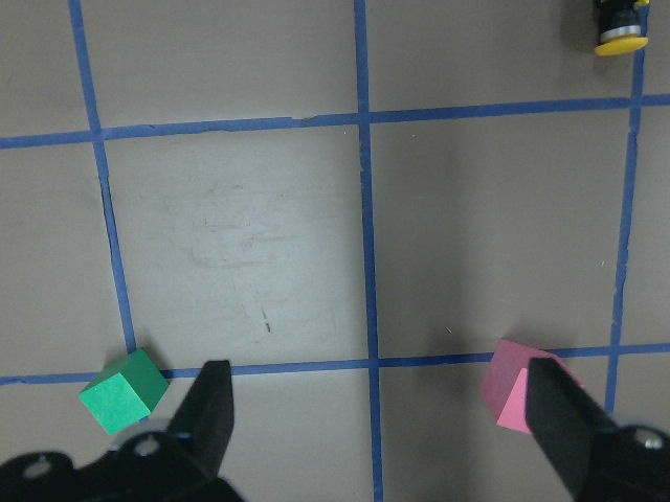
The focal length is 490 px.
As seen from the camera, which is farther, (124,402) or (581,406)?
(124,402)

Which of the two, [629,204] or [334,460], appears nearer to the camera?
[629,204]

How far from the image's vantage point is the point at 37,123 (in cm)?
43.2

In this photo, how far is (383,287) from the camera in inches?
18.42

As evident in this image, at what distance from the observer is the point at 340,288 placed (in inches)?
18.44

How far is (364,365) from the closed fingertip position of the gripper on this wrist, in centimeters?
33.8

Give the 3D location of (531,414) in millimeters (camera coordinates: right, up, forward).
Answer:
(54, -48, 141)

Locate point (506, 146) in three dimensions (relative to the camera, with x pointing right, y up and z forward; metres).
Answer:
(0.145, 0.092, 0.436)

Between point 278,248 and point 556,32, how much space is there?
0.31 metres

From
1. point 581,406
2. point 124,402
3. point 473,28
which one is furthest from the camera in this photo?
point 124,402

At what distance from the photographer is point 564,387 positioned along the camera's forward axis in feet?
0.40

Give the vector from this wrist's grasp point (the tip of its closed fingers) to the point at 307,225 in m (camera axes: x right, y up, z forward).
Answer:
(-0.045, 0.061, 0.295)

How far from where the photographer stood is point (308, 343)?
48.2cm

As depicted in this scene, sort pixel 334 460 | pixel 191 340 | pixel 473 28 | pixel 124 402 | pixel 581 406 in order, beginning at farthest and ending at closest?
pixel 334 460 > pixel 191 340 > pixel 124 402 > pixel 473 28 > pixel 581 406

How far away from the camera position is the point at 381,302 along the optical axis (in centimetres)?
47.2

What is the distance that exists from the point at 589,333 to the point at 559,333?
30 millimetres

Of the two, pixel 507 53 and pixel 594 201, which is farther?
pixel 594 201

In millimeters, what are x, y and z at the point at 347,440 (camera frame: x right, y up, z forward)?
(4, -199, 508)

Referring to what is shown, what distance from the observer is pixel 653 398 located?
496 mm

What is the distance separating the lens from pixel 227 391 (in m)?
0.14

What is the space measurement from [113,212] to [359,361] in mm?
273

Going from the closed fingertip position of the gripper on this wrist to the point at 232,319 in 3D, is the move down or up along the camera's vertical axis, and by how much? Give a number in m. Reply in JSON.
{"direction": "down", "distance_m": 0.029}

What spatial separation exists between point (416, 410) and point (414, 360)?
0.06 m

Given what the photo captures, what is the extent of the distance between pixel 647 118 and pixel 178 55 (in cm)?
41.3

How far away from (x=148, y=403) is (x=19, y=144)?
0.26 meters

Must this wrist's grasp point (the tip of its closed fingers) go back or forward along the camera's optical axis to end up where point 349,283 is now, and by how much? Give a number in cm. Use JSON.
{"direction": "forward", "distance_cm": 30.8}

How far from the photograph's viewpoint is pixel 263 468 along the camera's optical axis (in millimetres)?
516
